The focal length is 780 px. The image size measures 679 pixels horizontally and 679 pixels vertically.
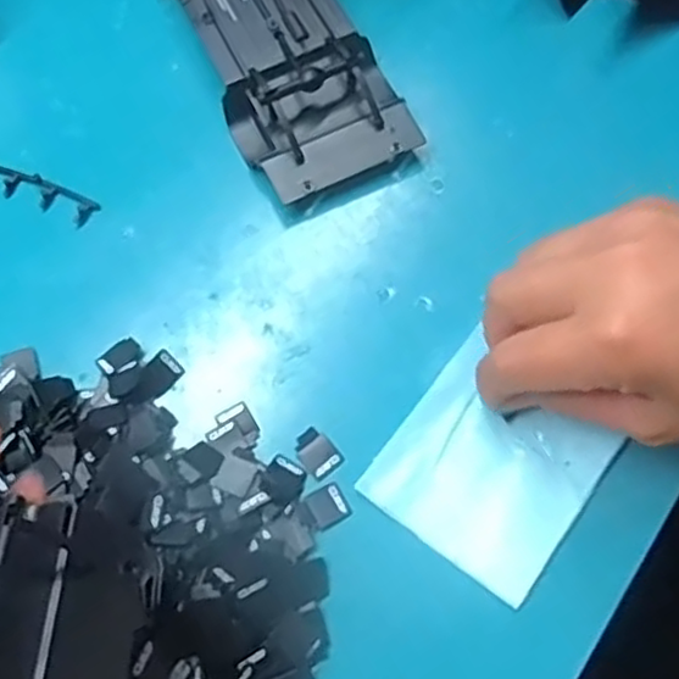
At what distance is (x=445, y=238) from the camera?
344mm

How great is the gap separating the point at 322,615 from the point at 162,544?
64 mm

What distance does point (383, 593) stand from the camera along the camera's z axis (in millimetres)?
293

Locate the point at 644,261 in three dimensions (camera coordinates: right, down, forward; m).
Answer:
(0.092, -0.024, 0.239)

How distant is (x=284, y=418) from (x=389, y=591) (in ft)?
0.25

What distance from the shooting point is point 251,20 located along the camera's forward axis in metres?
0.37

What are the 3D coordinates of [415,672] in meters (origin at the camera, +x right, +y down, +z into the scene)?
(0.026, 0.119, 0.286)

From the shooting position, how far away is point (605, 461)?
302 millimetres

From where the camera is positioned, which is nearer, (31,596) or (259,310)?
(31,596)

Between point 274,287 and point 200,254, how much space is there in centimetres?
3.8

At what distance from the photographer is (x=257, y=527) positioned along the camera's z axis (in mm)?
294

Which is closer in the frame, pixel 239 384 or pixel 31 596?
pixel 31 596

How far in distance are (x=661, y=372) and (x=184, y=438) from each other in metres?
0.18

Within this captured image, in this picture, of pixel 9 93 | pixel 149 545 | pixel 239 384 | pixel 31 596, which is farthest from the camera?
pixel 9 93

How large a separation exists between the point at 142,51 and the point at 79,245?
0.371 ft

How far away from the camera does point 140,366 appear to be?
32.0 cm

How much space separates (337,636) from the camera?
0.941ft

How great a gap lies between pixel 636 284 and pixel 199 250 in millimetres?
187

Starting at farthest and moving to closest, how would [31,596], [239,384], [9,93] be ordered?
[9,93] > [239,384] > [31,596]

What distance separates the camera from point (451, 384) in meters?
0.32

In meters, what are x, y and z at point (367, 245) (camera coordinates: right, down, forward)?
(0.012, -0.042, 0.344)

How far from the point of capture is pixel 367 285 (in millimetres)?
338
